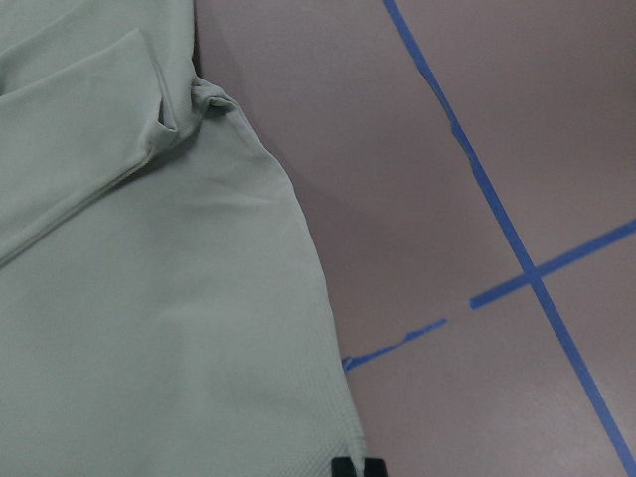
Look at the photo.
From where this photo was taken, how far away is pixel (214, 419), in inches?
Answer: Roughly 14.8 in from the viewpoint.
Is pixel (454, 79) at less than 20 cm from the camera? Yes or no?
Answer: no
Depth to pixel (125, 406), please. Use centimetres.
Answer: Close to 40.7 cm.
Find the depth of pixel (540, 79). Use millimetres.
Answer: The depth is 403 mm.
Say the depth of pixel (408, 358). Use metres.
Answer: Its depth is about 0.393 m.
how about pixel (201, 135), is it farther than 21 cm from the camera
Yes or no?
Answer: yes
